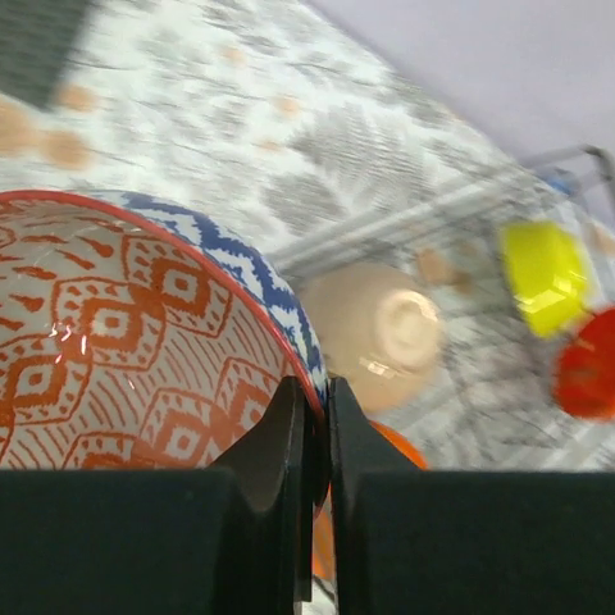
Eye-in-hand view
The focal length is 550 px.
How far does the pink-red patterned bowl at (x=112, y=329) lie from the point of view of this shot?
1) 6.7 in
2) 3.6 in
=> 1
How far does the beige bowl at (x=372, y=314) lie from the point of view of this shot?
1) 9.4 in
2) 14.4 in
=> 2
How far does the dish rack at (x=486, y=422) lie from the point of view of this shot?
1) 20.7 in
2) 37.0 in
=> 1
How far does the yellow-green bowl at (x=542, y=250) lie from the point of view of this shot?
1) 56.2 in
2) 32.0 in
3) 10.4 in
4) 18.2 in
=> 4
